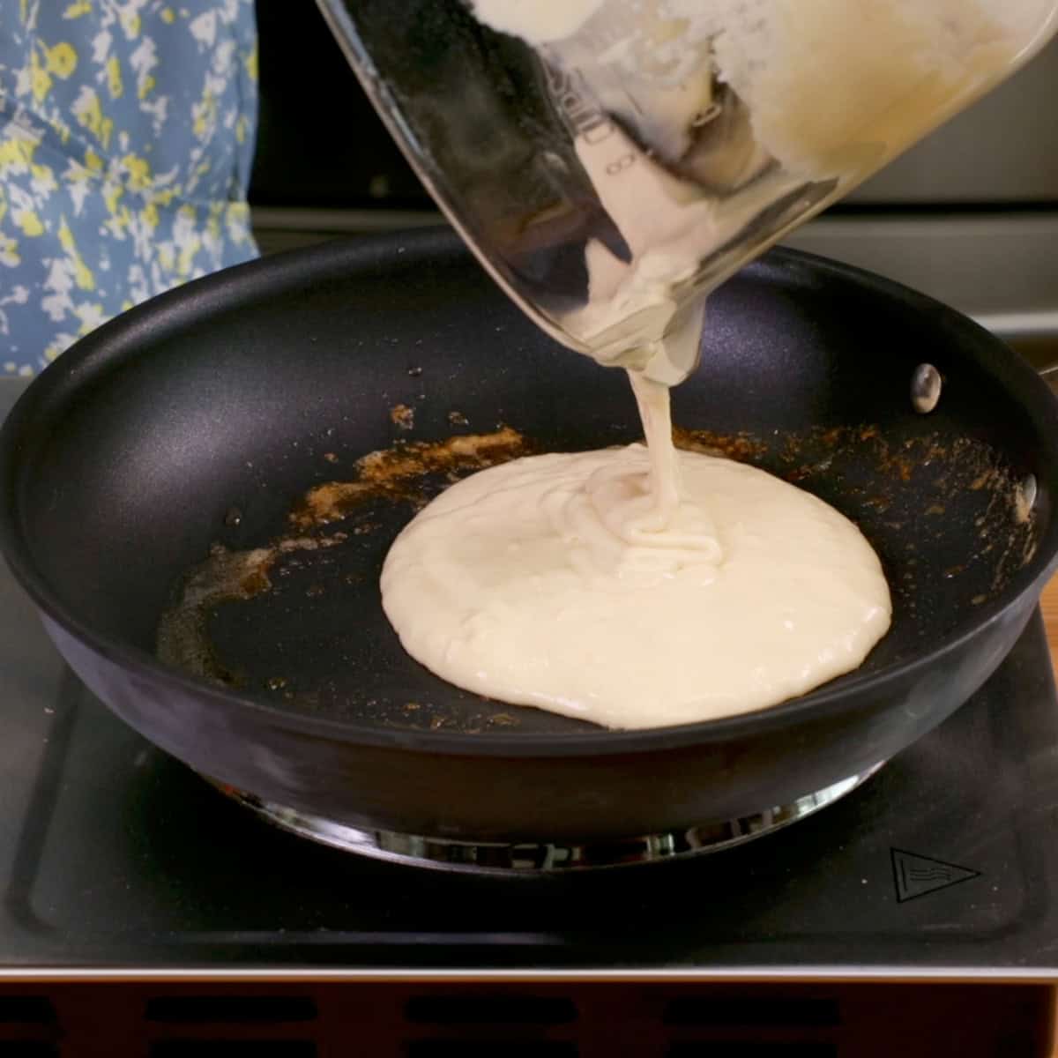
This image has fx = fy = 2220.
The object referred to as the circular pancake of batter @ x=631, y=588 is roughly 138 millimetres long.
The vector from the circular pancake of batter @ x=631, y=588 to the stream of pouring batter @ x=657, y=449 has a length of 40 millimetres.
